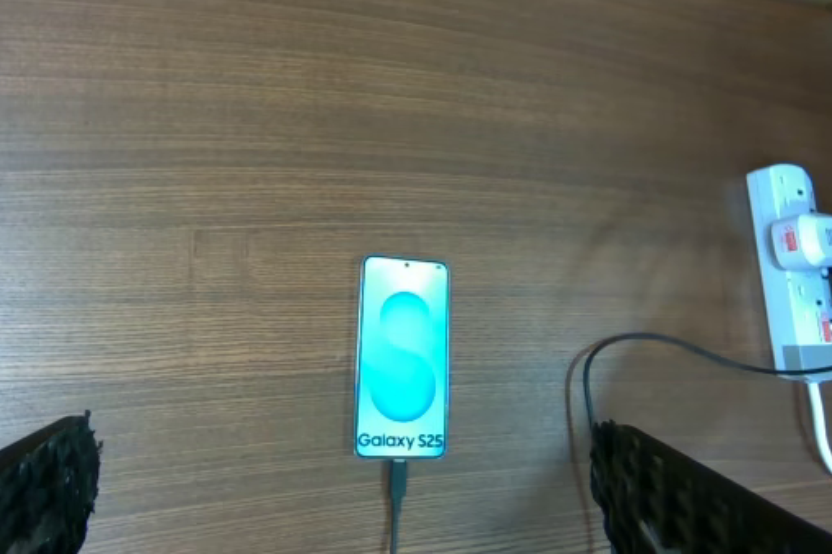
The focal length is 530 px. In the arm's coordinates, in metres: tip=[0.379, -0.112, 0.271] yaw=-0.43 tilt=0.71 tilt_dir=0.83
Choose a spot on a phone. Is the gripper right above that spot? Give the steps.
Phone: pixel (403, 318)
Going straight down, the gripper lands at: (245, 392)
Offset right in the image ≈ 0.113 m
Offset up in the image ≈ 0.055 m
Image right, in the arm's axes = (cos(yaw), sin(yaw)) = (cos(-0.43), sin(-0.43)) = (0.909, -0.417)
Image up, in the arm's axes = (-sin(yaw), cos(yaw)) = (0.417, 0.909)
Move = offset right × image right + offset up × image up = 0.113 × (0.909, -0.417) + 0.055 × (0.417, 0.909) = (0.126, 0.003) m
Goal = tip + move = (0.379, -0.112) + (0.126, 0.003) = (0.505, -0.109) m
Length of the move = √(0.126² + 0.003²) = 0.126 m
Lined up (within 0.02 m)? 0.126 ≥ 0.02, so no
